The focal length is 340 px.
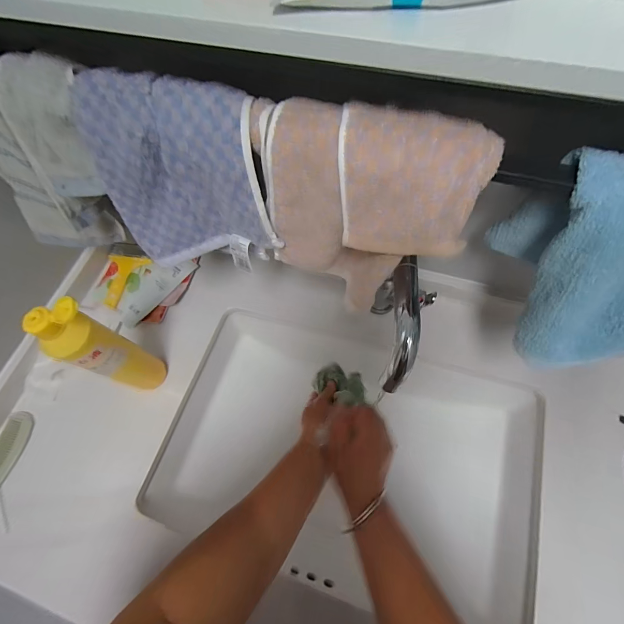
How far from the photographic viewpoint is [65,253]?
0.67 metres

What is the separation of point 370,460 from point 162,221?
353mm

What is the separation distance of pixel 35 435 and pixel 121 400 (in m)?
0.14

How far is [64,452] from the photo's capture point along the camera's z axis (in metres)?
0.57

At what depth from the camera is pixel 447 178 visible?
9.19 inches

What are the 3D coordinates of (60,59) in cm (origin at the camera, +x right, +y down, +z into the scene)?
(-22.1, -22.2, 29.6)

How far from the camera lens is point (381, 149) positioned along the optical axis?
0.24 m

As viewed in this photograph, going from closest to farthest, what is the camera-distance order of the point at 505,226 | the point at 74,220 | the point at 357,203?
the point at 357,203
the point at 505,226
the point at 74,220

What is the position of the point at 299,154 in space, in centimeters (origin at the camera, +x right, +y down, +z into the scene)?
(-1.0, -12.4, 26.5)

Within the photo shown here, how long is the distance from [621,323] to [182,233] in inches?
16.75

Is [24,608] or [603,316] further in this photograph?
[24,608]

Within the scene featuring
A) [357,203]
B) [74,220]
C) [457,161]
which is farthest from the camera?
[74,220]

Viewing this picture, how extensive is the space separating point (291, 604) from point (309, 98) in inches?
22.72

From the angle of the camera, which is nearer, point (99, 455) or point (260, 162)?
point (260, 162)

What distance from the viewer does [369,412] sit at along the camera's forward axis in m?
0.40

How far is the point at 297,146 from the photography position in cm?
26.2

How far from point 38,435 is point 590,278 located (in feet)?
2.42

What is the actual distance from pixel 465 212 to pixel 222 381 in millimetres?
507

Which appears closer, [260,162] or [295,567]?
[260,162]

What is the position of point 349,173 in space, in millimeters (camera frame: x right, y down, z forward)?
(29, -106, 257)

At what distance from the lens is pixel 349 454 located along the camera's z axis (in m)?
0.39

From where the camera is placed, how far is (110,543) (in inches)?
24.47

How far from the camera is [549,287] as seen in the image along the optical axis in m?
0.30
